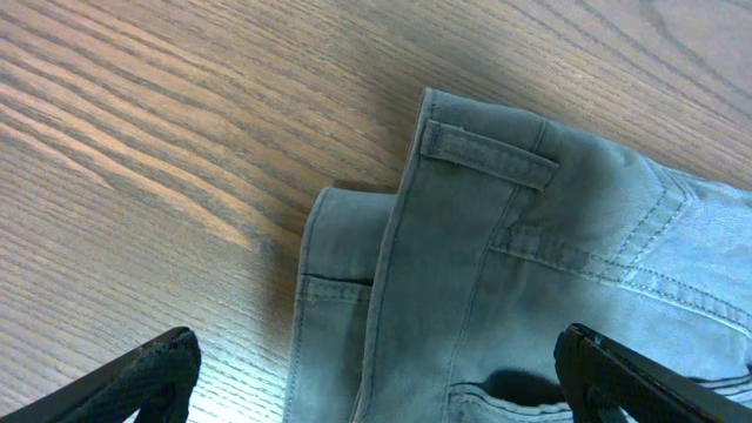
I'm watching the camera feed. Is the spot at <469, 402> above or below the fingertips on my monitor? In the photo, the spot at <469, 402> is below the fingertips.
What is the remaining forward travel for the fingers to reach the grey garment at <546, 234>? 9.7 cm in the pointing direction.
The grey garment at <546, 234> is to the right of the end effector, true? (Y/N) Y.
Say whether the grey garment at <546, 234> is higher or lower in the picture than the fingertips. In the picture, the grey garment at <546, 234> appears higher than the fingertips.
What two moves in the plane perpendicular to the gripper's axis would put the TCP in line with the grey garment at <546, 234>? It's 8.5 cm to the right and 2.2 cm down in the gripper's frame.
